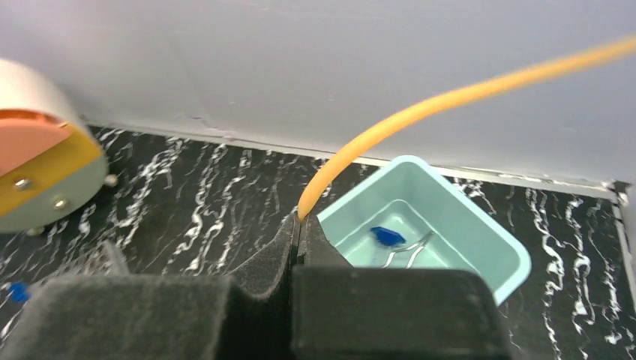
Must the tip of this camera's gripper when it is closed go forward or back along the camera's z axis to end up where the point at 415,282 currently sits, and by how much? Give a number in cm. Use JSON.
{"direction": "back", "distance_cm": 11.6}

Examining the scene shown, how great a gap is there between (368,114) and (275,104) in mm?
169

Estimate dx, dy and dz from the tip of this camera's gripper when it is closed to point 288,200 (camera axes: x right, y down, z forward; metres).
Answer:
(-0.048, 0.015, 0.456)

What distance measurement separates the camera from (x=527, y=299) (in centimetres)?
48.5

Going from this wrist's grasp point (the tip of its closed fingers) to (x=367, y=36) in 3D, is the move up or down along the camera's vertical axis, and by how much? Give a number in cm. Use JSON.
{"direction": "up", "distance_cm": 21.6}

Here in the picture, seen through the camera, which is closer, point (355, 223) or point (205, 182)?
point (355, 223)

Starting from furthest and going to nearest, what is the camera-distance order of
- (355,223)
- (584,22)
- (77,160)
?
(77,160), (355,223), (584,22)

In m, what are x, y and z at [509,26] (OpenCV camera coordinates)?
(0.228, -0.187, 0.384)

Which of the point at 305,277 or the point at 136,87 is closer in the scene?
the point at 305,277

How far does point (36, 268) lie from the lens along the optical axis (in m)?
0.58

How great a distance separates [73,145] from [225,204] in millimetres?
262

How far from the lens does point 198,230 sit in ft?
1.94

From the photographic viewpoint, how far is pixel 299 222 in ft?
0.43

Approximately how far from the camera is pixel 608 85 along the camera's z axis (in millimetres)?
419

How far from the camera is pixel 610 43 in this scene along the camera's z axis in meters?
0.37

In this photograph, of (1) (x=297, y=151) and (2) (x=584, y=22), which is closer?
(2) (x=584, y=22)

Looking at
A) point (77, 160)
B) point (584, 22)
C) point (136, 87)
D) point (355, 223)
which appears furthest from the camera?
point (136, 87)

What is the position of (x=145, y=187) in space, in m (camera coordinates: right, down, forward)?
(-0.348, 0.009, 0.649)

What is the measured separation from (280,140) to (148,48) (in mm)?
281

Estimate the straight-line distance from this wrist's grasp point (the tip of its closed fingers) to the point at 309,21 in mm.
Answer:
374

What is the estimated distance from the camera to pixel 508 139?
0.54 m

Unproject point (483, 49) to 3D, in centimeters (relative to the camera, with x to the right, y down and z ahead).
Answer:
(21.2, -17.3, 41.6)

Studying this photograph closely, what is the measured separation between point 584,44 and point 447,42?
15.4 centimetres

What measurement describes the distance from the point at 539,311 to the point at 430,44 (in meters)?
0.42

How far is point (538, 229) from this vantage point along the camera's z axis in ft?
1.76

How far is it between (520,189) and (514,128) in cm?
12.3

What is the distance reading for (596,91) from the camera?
43.0 centimetres
